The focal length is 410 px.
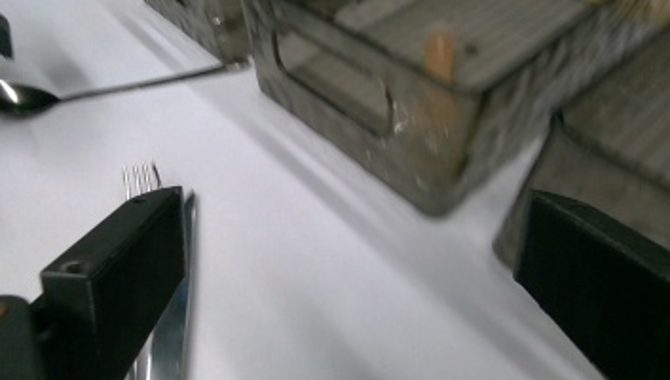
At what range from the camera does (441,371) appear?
15.6 cm

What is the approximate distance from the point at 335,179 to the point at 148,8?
259 millimetres

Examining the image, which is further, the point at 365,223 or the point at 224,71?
the point at 224,71

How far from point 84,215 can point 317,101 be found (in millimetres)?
136

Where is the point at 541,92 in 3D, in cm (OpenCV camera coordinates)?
(9.0, -4.3, 18.4)

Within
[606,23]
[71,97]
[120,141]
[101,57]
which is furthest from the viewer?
[101,57]

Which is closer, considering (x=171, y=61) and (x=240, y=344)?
(x=240, y=344)

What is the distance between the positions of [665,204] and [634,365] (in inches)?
2.43

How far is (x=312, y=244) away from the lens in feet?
0.630

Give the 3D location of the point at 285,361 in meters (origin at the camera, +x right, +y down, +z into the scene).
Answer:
(-0.019, 0.066, 0.160)

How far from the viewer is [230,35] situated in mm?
271

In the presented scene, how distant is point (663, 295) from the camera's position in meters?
0.065

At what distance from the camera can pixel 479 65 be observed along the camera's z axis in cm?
27.3

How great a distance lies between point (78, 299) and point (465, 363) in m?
0.140

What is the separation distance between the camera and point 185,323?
0.164 metres

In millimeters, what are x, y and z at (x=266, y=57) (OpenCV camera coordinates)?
(-39, -75, 230)

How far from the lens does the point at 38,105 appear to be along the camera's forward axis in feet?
0.857

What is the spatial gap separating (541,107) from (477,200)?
2.07 inches

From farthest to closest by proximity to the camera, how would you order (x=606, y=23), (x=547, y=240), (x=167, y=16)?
(x=167, y=16) → (x=606, y=23) → (x=547, y=240)

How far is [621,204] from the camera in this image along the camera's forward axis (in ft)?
0.401

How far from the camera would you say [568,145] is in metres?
0.125

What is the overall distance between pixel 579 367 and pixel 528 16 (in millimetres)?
251

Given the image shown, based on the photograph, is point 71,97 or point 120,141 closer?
point 120,141
